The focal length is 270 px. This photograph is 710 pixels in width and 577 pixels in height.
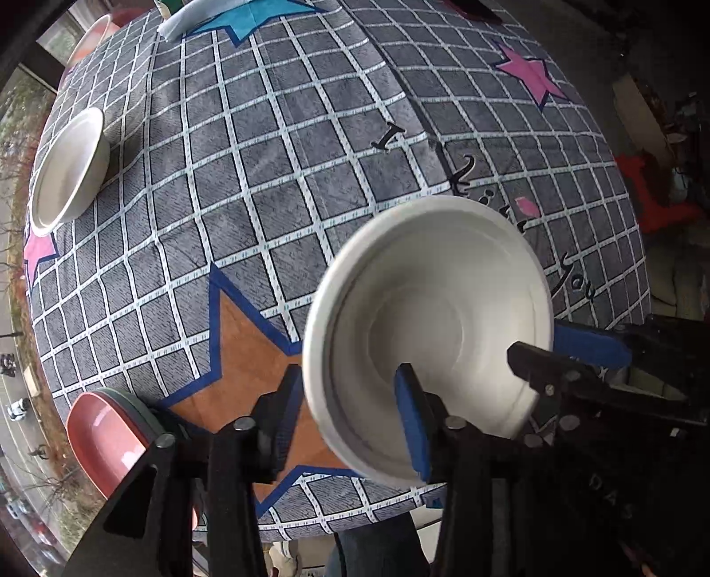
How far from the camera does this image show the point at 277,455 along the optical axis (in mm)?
66

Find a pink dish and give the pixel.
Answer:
[94,35]

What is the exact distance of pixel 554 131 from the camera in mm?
186

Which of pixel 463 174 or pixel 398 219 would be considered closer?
pixel 398 219

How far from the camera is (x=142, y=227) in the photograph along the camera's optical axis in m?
0.162

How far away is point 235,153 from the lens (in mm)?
167

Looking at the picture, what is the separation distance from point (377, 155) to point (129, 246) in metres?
0.203

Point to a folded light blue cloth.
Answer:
(199,14)

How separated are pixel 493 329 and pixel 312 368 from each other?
0.091 m

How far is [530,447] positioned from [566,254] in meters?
0.210

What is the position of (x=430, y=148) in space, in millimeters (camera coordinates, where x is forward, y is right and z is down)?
(176, 60, -115)

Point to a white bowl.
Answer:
[438,320]

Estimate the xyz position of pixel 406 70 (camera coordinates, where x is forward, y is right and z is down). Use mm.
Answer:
(175, 50, -207)

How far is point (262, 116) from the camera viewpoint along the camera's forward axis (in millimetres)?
168

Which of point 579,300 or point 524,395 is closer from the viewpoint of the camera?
point 524,395

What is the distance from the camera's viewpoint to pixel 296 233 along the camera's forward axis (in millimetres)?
171

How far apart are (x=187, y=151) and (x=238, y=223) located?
8.5 centimetres

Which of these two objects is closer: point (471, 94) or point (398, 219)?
point (398, 219)

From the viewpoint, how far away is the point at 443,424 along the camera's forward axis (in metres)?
0.074

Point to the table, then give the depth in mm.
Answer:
[283, 146], 169 mm

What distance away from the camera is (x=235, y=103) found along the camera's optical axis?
0.165 metres
